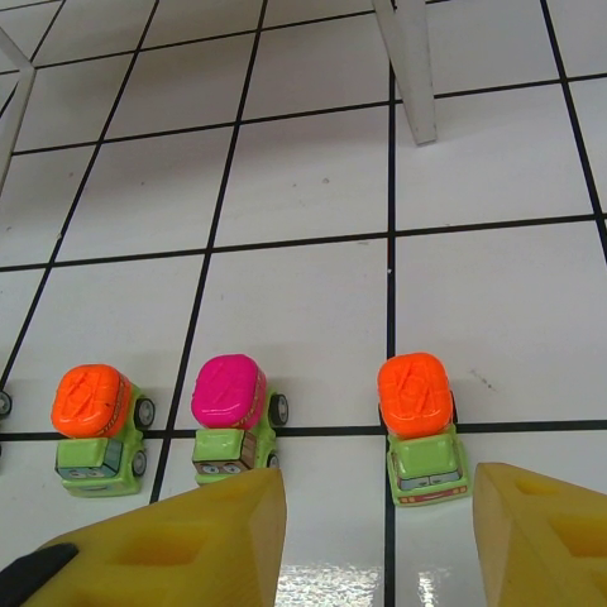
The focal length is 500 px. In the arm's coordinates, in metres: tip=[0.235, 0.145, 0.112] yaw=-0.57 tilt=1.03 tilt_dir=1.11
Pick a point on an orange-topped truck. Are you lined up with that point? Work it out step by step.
Orange-topped truck: at (420, 424)
Going straight down, the gripper lands at: (431, 551)
Error right in the image ≈ 0.003 m
Error up in the image ≈ 0.036 m
Image right, in the arm's axes = (cos(yaw), sin(yaw)) = (cos(-0.57), sin(-0.57)) = (0.842, -0.540)
Image up, in the arm's axes = (-sin(yaw), cos(yaw)) = (0.540, 0.842)
Move = error right × image right + error up × image up = 0.003 × (0.842, -0.540) + 0.036 × (0.540, 0.842) = (0.022, 0.029) m
Goal = tip + move = (0.235, 0.145) + (0.022, 0.029) = (0.257, 0.174) m
Length of the move = √(0.022² + 0.029²) = 0.036 m
Lined up (within 0.02 m)? 0.036 ≥ 0.02, so no
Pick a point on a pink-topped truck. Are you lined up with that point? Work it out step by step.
Pink-topped truck: at (230, 411)
Going straight down, the gripper lands at: (431, 551)
Error right in the image ≈ -0.067 m
Error up in the image ≈ 0.046 m
Image right, in the arm's axes = (cos(yaw), sin(yaw)) = (cos(-0.57), sin(-0.57)) = (0.842, -0.540)
Image up, in the arm's axes = (-sin(yaw), cos(yaw)) = (0.540, 0.842)
Move = error right × image right + error up × image up = -0.067 × (0.842, -0.540) + 0.046 × (0.540, 0.842) = (-0.032, 0.075) m
Goal = tip + move = (0.235, 0.145) + (-0.032, 0.075) = (0.203, 0.220) m
Length of the move = √((-0.032)² + 0.075²) = 0.082 m
Lined up (within 0.02 m)? 0.082 ≥ 0.02, so no
